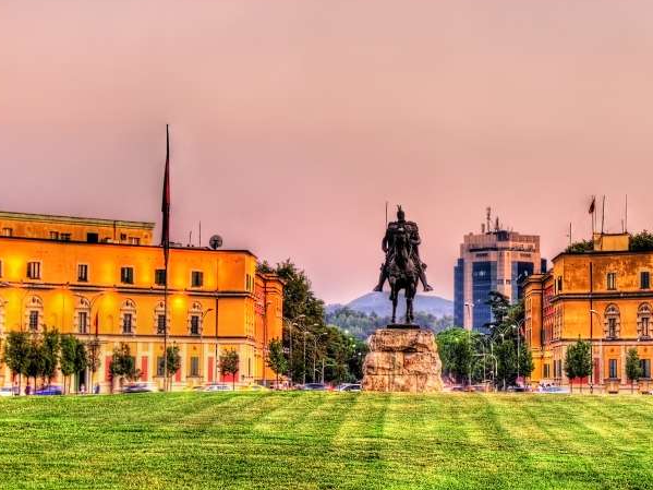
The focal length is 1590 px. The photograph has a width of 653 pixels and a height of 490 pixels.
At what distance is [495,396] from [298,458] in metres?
32.8

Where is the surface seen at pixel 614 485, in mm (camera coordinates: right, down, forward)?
(5789, 4826, 31919)

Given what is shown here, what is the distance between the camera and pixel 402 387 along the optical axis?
234ft

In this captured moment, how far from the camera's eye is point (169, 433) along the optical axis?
4111 cm

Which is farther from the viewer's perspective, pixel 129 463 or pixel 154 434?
pixel 154 434

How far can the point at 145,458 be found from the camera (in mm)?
34810

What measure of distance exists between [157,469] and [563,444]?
1131cm

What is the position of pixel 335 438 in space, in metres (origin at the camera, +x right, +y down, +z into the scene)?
(0.23, 4.88, 40.44)

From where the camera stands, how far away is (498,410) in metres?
53.3

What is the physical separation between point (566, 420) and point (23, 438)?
679 inches

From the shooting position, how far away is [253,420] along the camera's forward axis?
151 feet

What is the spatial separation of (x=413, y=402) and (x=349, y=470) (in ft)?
77.8

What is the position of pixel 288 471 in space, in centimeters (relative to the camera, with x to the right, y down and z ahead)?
(-78, 470, 3319)

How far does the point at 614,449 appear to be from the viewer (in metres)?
38.5

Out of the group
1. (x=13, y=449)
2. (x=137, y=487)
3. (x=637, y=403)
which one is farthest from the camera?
(x=637, y=403)

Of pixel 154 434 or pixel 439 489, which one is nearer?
pixel 439 489

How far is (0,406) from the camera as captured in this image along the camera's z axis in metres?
53.2

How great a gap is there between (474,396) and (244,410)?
16663mm

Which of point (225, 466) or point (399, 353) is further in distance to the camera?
point (399, 353)

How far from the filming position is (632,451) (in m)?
38.0

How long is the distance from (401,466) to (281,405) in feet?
68.2

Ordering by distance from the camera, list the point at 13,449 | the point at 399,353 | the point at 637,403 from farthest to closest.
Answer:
the point at 399,353, the point at 637,403, the point at 13,449

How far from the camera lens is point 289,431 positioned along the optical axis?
138ft
